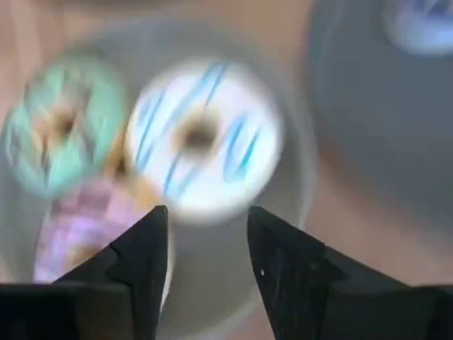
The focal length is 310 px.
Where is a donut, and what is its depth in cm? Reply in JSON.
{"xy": [205, 137], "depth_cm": 15.0}
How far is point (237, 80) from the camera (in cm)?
15.5
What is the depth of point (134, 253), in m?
0.069
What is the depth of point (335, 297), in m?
0.054
